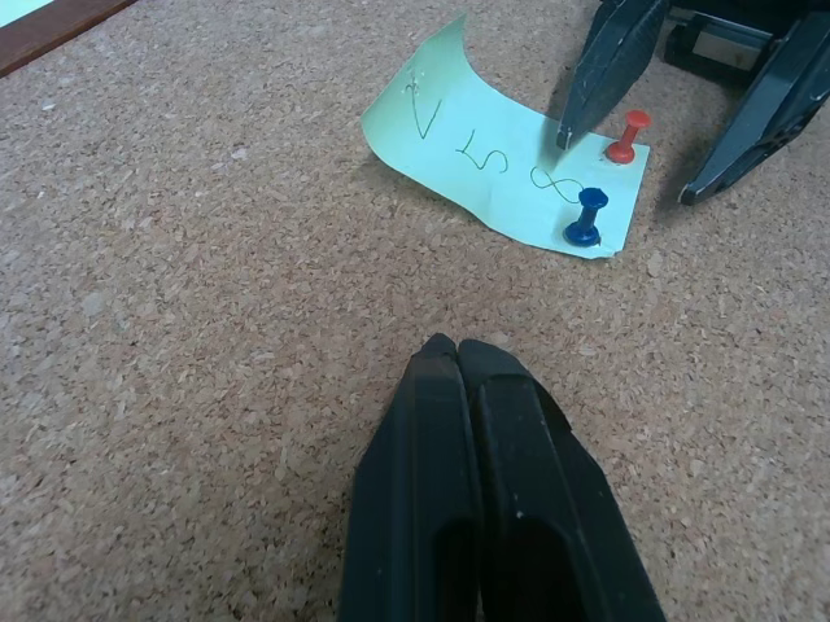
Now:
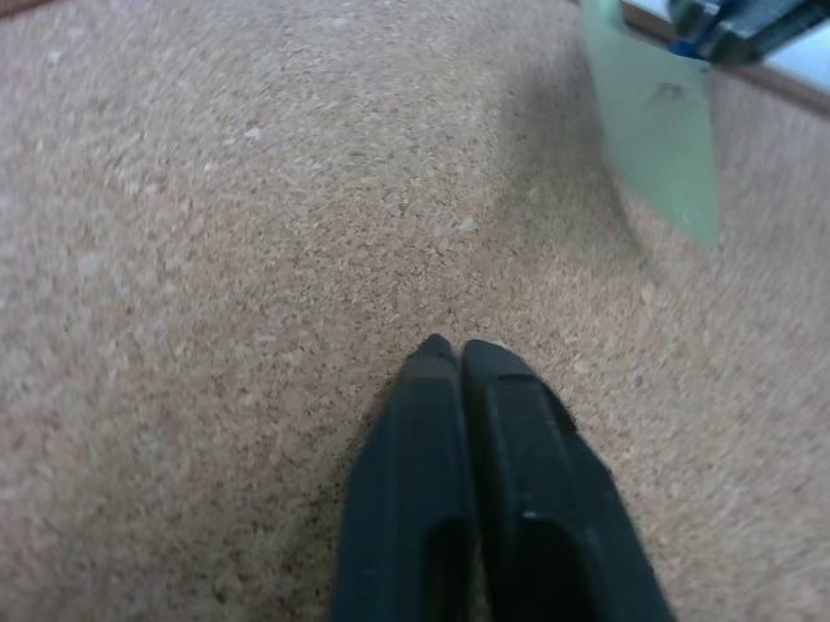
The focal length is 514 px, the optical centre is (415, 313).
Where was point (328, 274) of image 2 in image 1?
[322, 284]
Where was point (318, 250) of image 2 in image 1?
[310, 262]
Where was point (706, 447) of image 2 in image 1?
[727, 420]
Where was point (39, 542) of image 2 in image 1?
[64, 574]
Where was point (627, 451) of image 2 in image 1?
[641, 432]
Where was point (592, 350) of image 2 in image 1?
[597, 331]
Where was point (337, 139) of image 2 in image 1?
[323, 148]
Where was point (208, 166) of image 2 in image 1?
[198, 193]
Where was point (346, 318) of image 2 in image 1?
[343, 327]
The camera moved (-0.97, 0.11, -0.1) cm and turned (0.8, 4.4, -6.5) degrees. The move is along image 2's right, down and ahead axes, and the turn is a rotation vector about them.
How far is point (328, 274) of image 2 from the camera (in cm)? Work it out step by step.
Same point in image 1: (322, 284)
Lens distortion: small
With the camera's turn undone = (322, 284) rotated by (-0.8, -4.4, 6.5) degrees = (284, 278)
Parallax in x = 284 - 328 = -44 px
Pixels from centre = 284 - 415 = -131 px
Depth = (focal length * move right - pixels from centre * move ahead) / parallax = (514 * (-0.97) - (-131) * (-0.1)) / (-44) = (-498.58 - 13.1) / (-44) = -511.68 / (-44) = 11.6 cm
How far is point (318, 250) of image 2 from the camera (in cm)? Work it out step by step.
Same point in image 1: (310, 262)
Lens distortion: small
With the camera's turn undone = (310, 262) rotated by (-0.8, -4.4, 6.5) degrees = (275, 254)
Parallax in x = 275 - 318 = -43 px
Pixels from centre = 275 - 415 = -140 px
Depth = (focal length * move right - pixels from centre * move ahead) / parallax = (514 * (-0.97) - (-140) * (-0.1)) / (-43) = (-498.58 - 14) / (-43) = -512.58 / (-43) = 11.9 cm
